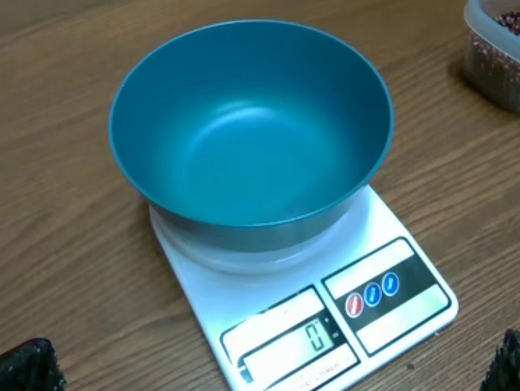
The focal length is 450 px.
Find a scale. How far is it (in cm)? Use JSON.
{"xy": [312, 309], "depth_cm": 28.6}
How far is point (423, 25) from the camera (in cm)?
48.8
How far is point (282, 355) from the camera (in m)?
0.27
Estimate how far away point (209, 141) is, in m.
0.34
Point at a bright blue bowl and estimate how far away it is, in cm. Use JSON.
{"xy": [254, 113], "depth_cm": 34.8}
